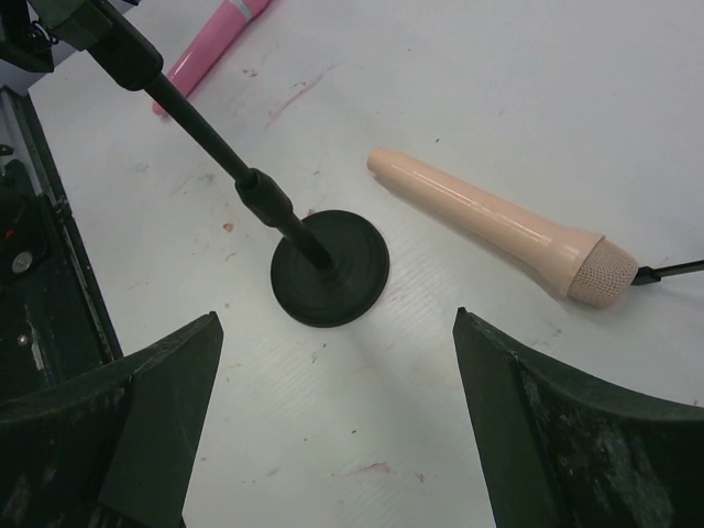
The sideways correction needed to align the end effector with the peach microphone located at x=495, y=227 is 12 centimetres right.
The peach microphone located at x=495, y=227 appears at a camera distance of 33 centimetres.
